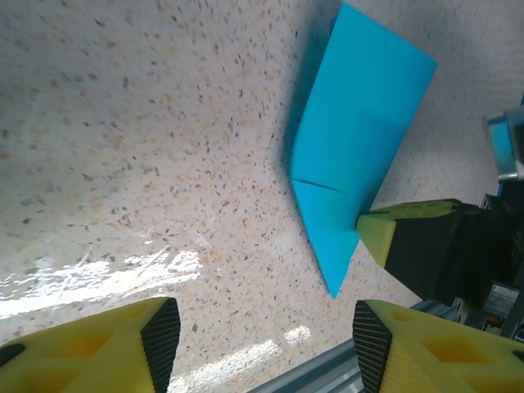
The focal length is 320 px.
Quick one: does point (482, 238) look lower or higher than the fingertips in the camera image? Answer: Higher.
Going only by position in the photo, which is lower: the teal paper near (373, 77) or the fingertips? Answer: The fingertips.
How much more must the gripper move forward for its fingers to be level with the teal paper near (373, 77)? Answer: 147 millimeters forward.
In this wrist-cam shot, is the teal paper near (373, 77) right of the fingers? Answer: Yes.
